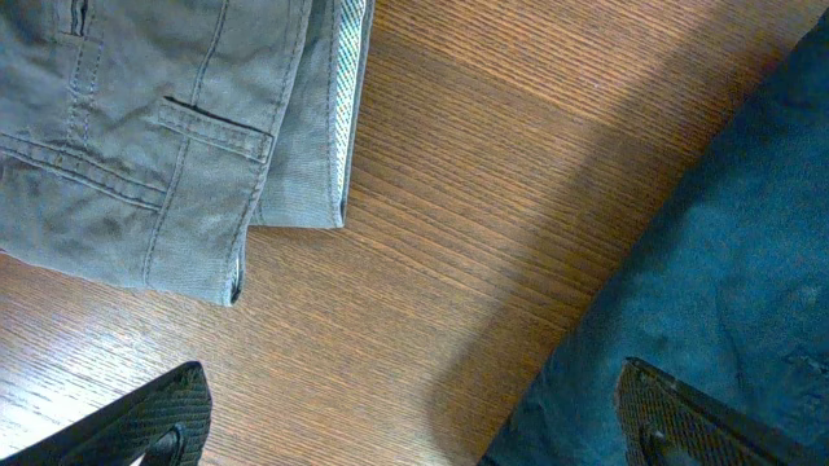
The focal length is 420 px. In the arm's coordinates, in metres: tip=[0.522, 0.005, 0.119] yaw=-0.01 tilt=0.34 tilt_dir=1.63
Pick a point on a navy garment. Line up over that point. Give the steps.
Navy garment: pixel (709, 308)
Where the gripper would land: (420, 271)
Offset right in the image ≈ 0.128 m
Offset up in the image ≈ -0.008 m
Image right, in the arm's axes = (cos(yaw), sin(yaw)) = (cos(-0.01), sin(-0.01)) = (1.000, -0.010)
Image up, in the arm's axes = (-sin(yaw), cos(yaw)) = (0.010, 1.000)
Move = offset right × image right + offset up × image up = 0.128 × (1.000, -0.010) + (-0.008) × (0.010, 1.000) = (0.128, -0.009) m
Target = tip + move = (0.522, 0.005) + (0.128, -0.009) = (0.650, -0.004) m
Distance to move = √(0.128² + (-0.009)²) = 0.128 m
Already lined up (within 0.02 m)? 0.128 ≥ 0.02, so no
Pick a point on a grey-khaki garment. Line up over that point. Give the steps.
Grey-khaki garment: pixel (179, 101)
Where the gripper would land: (420, 271)
Offset right in the image ≈ -0.097 m
Offset up in the image ≈ 0.077 m
Image right, in the arm's axes = (cos(yaw), sin(yaw)) = (cos(-0.01), sin(-0.01)) = (1.000, -0.010)
Image up, in the arm's axes = (-sin(yaw), cos(yaw)) = (0.010, 1.000)
Move = offset right × image right + offset up × image up = -0.097 × (1.000, -0.010) + 0.077 × (0.010, 1.000) = (-0.096, 0.078) m
Target = tip + move = (0.522, 0.005) + (-0.096, 0.078) = (0.426, 0.083) m
Distance to move = √((-0.096)² + 0.078²) = 0.124 m
Already lined up (within 0.02 m)? 0.124 ≥ 0.02, so no
